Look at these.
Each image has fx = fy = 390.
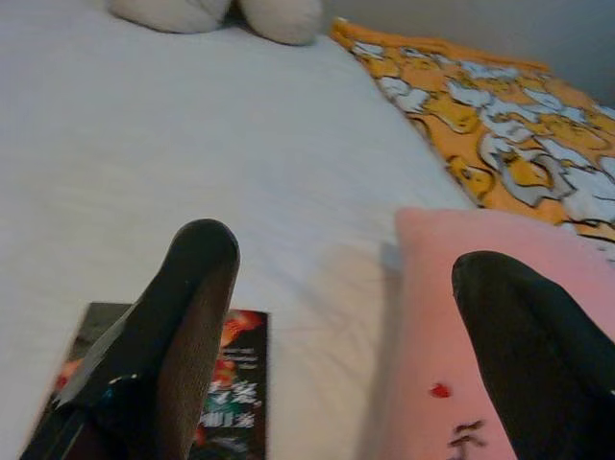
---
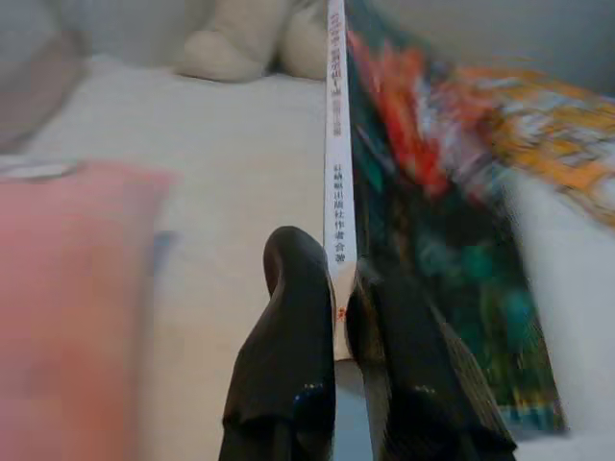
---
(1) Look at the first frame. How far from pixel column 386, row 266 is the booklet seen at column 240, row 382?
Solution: 21.1 cm
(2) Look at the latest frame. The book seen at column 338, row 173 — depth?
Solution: 12.5 cm
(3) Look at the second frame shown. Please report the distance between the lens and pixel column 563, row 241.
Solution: 53.5 cm
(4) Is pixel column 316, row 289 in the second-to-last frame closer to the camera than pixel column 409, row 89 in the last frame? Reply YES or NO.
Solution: NO
